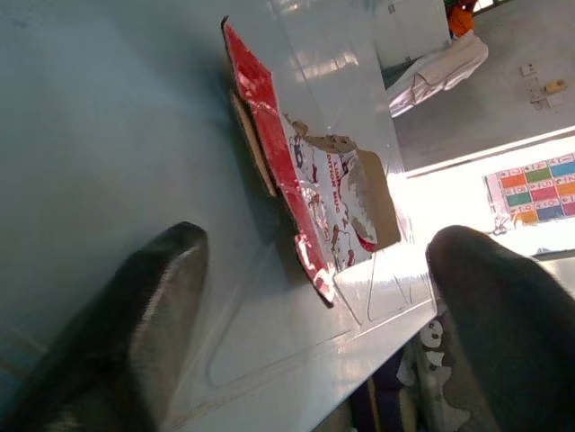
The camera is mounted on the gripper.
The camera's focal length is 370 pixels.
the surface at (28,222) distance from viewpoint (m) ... 0.071
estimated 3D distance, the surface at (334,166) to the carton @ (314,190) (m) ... 0.037
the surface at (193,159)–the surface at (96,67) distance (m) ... 0.039
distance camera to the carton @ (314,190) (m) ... 0.209
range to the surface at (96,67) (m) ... 0.095
